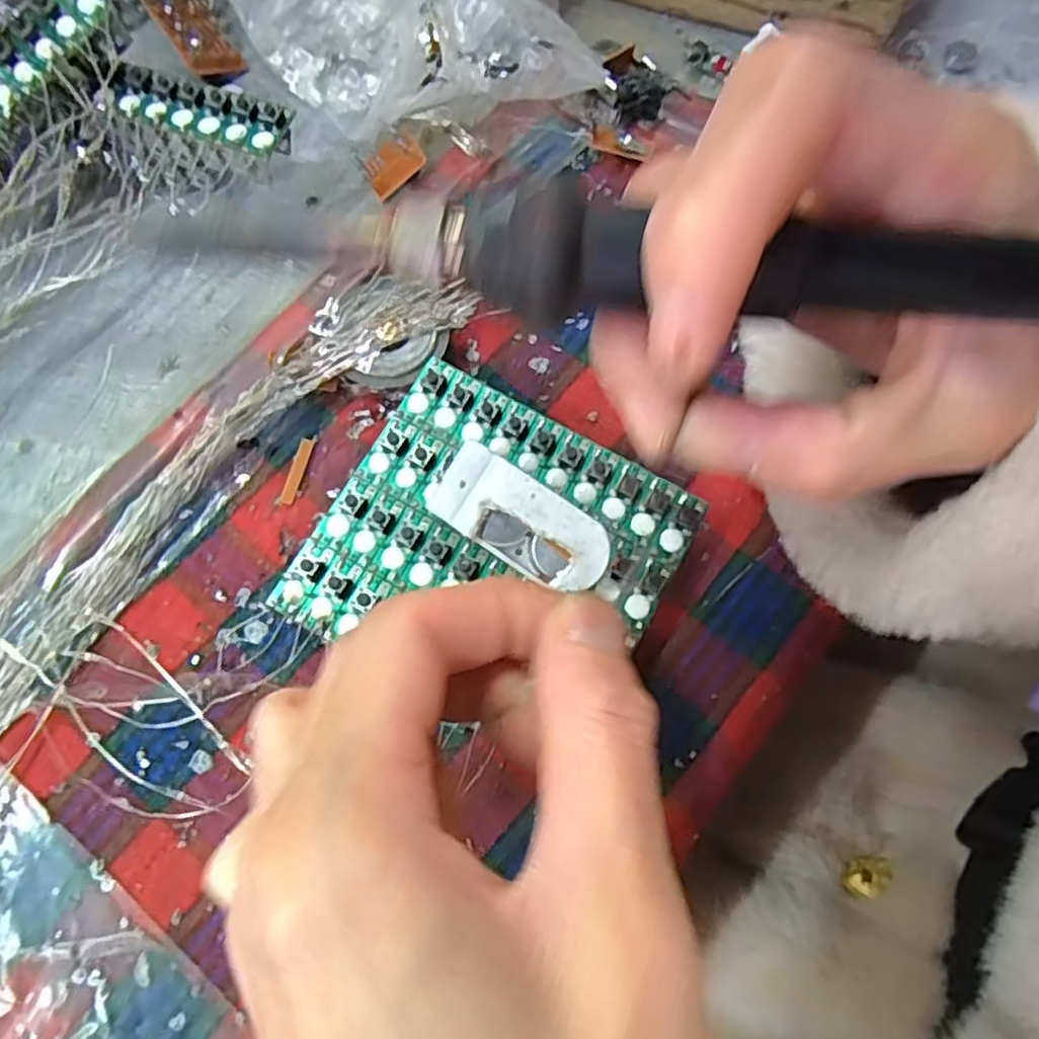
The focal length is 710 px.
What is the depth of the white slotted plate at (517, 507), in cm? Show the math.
Opposite edges: (445, 471), (602, 577)
Real size ≈ 5.2 cm
Apparent size = √((602 - 445)² + (577 - 471)²) = 189 px
Depth = focal length · real size / apparent size = 710 · 5.2 / 189 = 19.5 cm
